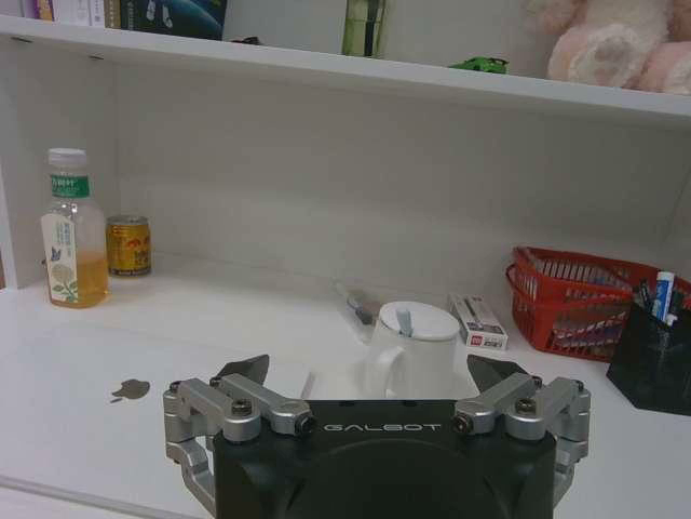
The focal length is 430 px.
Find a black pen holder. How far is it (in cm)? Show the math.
Position in the image: (651, 362)
Edges: (647, 409), (657, 319)
Span in the image = √((657 − 647)² + (409 − 319)²) = 91 px
Real span ≈ 10.9 cm
Distance from the camera = focal length × real span / span in the image = 430 × 10.9 / 91 = 51.5 cm
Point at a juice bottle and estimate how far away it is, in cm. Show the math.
Position in the image: (72, 222)
Edges: (68, 148), (78, 307)
Span in the image = √((78 − 68)² + (307 − 148)²) = 159 px
Real span ≈ 20.4 cm
Distance from the camera = focal length × real span / span in the image = 430 × 20.4 / 159 = 55.2 cm
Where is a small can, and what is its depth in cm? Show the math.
Position in the image: (127, 237)
Edges: (129, 215), (129, 276)
Span in the image = 276 − 215 = 61 px
Real span ≈ 9.5 cm
Distance from the camera = focal length × real span / span in the image = 430 × 9.5 / 61 = 67.0 cm
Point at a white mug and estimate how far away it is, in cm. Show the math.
Position in the image: (408, 364)
Edges: (370, 348), (454, 355)
Span in the image = √((454 − 370)² + (355 − 348)²) = 84 px
Real span ≈ 8.5 cm
Distance from the camera = focal length × real span / span in the image = 430 × 8.5 / 84 = 43.5 cm
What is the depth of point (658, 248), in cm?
71.1
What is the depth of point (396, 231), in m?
0.752
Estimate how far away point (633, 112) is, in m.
0.470
